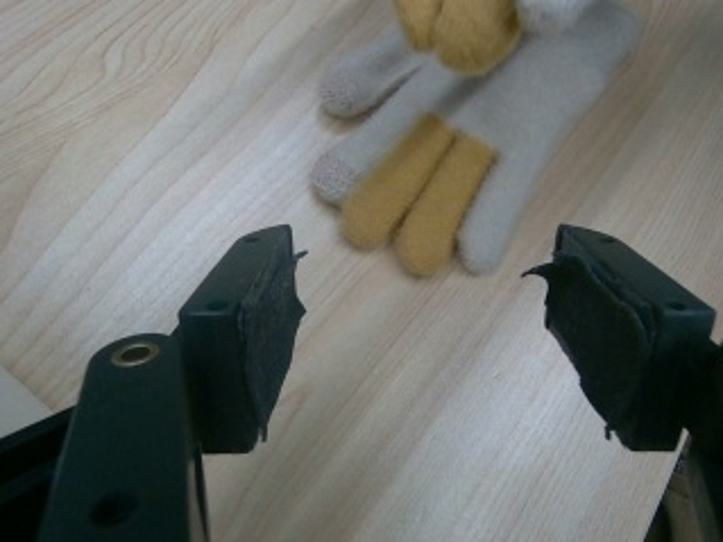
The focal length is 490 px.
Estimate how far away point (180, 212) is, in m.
0.188
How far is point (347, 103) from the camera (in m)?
0.211
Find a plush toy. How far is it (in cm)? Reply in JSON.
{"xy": [429, 175], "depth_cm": 20.2}
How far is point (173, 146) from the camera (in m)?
0.198
